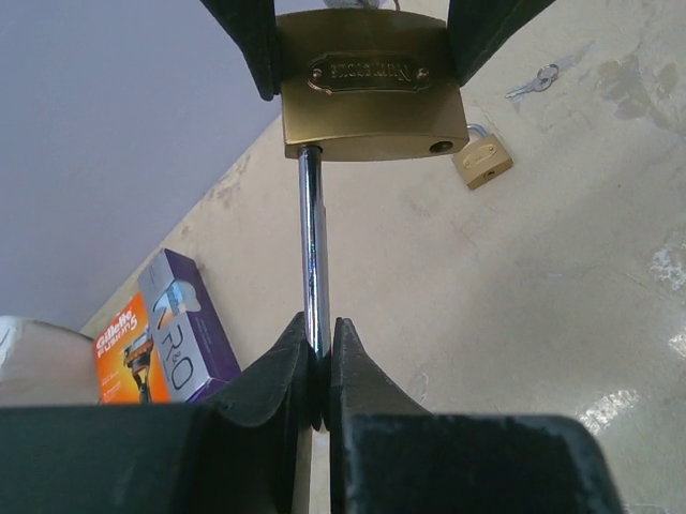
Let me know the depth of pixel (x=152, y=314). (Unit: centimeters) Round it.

41 centimeters

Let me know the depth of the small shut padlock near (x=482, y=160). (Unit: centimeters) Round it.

31 centimeters

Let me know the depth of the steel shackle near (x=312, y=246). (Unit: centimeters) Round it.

12 centimeters

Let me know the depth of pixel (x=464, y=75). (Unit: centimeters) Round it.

13 centimeters

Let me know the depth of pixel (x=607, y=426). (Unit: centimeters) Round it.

22 centimeters

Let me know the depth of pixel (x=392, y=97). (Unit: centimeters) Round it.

12 centimeters

